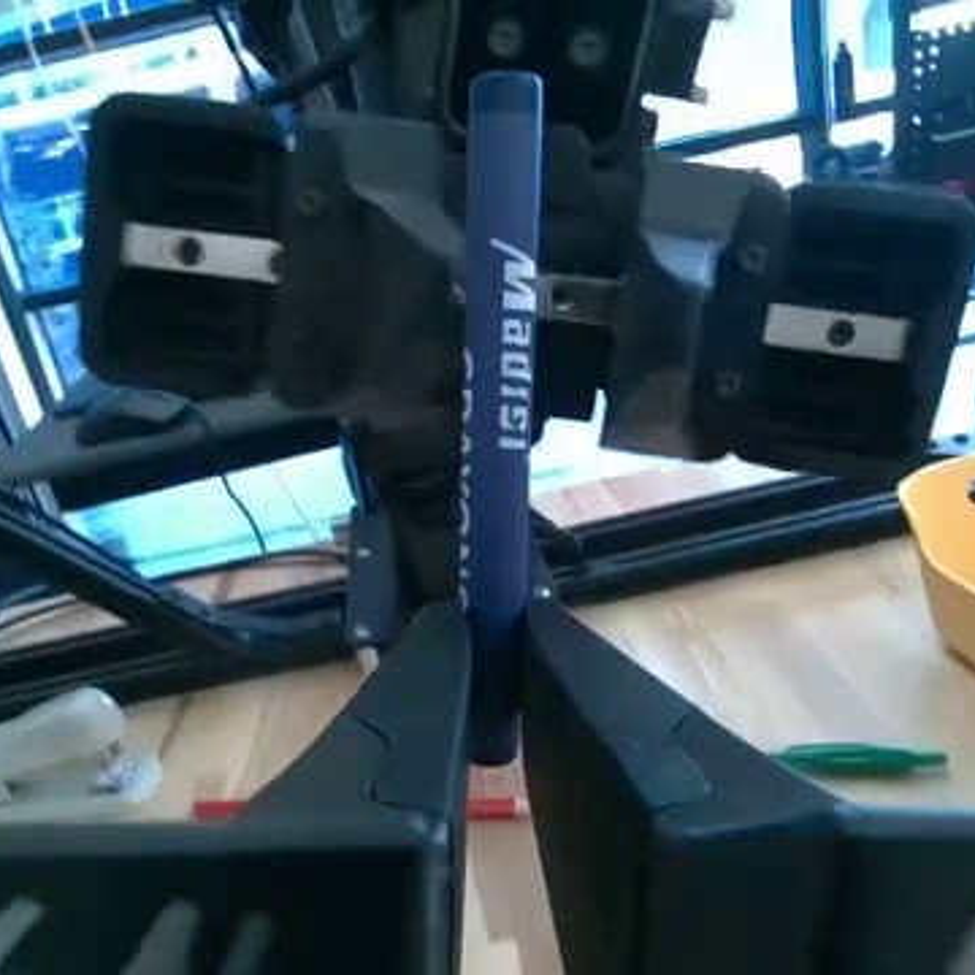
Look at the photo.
How far is the blue crayon at (505, 112) to the red pencil at (488, 811)? Say it as you would aloud.
thirteen inches
how long is the blue crayon at (505, 112) actually, not in the image
Say it as you would aloud.
three inches
